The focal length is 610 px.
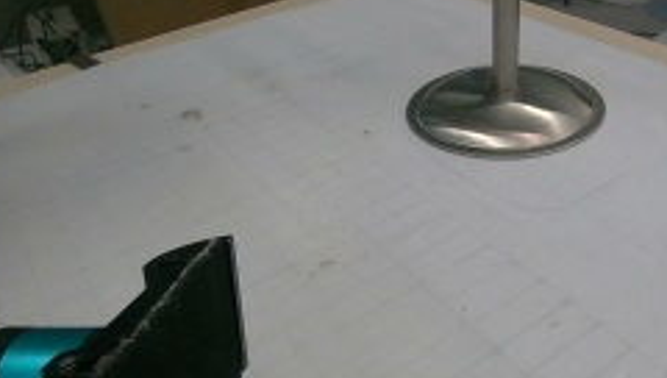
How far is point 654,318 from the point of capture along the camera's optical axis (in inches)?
10.24

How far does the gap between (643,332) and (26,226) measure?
38.0cm

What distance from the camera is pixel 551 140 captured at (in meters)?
0.396

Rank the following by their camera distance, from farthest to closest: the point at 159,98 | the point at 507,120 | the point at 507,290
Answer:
the point at 159,98
the point at 507,120
the point at 507,290

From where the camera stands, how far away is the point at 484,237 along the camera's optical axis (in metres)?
0.330

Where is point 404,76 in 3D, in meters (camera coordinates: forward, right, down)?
(0.527, 0.063, -0.096)

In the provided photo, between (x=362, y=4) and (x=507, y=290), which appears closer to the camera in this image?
(x=507, y=290)

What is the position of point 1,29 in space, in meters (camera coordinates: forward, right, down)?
(2.490, -1.216, -0.584)

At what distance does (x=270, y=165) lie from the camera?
17.20 inches

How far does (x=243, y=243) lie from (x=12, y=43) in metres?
2.467

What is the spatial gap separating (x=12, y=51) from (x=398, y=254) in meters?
2.514

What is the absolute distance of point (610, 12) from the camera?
2.397m

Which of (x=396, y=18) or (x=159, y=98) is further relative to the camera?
(x=396, y=18)

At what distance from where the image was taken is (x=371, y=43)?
60.3 cm

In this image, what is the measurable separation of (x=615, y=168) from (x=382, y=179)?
0.150m

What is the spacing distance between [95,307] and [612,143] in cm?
33.3

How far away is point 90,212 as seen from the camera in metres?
0.421

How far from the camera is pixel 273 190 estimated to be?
1.340ft

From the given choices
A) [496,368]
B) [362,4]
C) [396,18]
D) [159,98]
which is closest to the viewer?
[496,368]

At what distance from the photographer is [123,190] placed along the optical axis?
0.440 m

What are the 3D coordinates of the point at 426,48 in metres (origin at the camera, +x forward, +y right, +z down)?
(0.575, 0.089, -0.131)

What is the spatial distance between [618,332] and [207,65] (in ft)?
1.546
